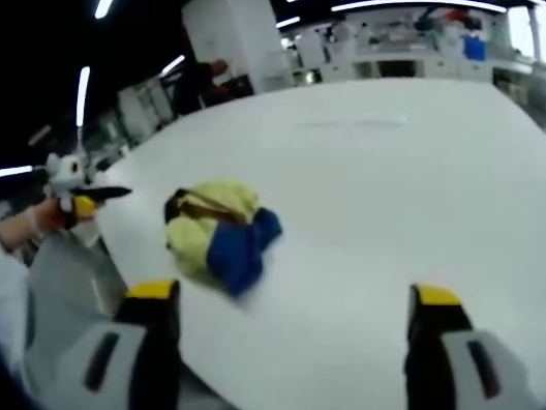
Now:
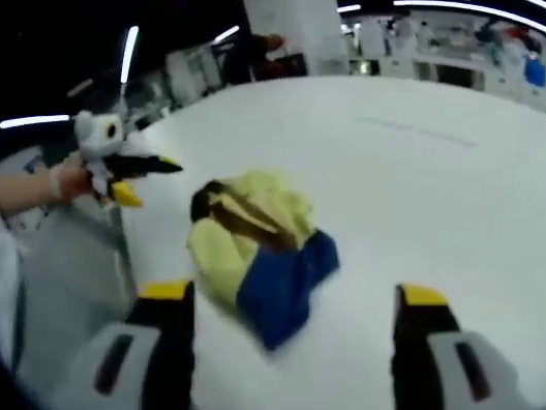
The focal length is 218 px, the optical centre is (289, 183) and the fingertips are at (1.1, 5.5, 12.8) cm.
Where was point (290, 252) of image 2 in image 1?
[242, 225]
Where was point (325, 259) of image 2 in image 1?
[269, 227]
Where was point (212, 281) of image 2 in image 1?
[186, 256]
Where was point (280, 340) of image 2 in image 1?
[242, 288]
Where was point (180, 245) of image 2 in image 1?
[160, 248]
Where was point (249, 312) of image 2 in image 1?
[217, 272]
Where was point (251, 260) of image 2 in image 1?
[213, 232]
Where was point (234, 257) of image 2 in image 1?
[199, 234]
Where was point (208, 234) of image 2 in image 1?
[179, 225]
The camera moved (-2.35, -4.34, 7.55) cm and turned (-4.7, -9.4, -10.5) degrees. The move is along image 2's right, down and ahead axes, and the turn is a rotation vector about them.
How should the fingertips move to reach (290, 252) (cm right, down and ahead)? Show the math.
Match in image 1: (242, 225)
Lens distortion: small
Without the rotation = (242, 225) rotated by (4.7, 9.4, 10.5) degrees = (274, 200)
Parallax in y = 200 - 252 = -52 px
Pixels from centre = 200 - 183 = 17 px
Depth = (focal length · move down - pixels from centre · move ahead) / parallax = (218 · (-4.34) - 17 · 7.55) / (-52) = (-946.12 - 128.35) / (-52) = -1074.47 / (-52) = 20.7 cm
Right of the camera ≈ 0.1 cm
Down from the camera ≈ 6.7 cm
From the fingertips = (right, down, depth) - fingertips = (0.1, 6.7, 20.7) - (1.1, 5.5, 12.8) = (-1.0, 1.2, 7.9) cm
Between the fingers? no
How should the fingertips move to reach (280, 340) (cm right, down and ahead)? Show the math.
Match in image 1: (242, 288)
Lens distortion: too large to triangulate
Depth ≈ 14.0 cm
Right of the camera ≈ -0.7 cm
Down from the camera ≈ 12.4 cm
From the fingertips = (right, down, depth) - fingertips = (-0.7, 12.4, 14.0) - (1.1, 5.5, 12.8) = (-1.8, 6.9, 1.2) cm
Between the fingers? no
